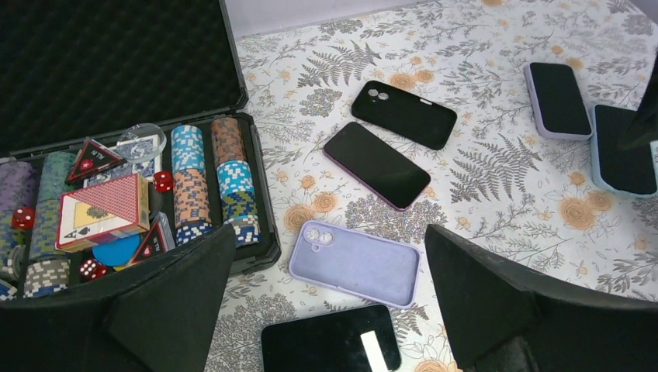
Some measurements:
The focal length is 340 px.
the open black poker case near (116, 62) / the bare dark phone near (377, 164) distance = 14.7 inches
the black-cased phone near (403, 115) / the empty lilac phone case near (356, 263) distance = 9.6 inches
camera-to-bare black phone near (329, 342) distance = 14.3 inches
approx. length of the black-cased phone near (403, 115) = 6.0 inches
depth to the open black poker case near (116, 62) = 17.2 inches
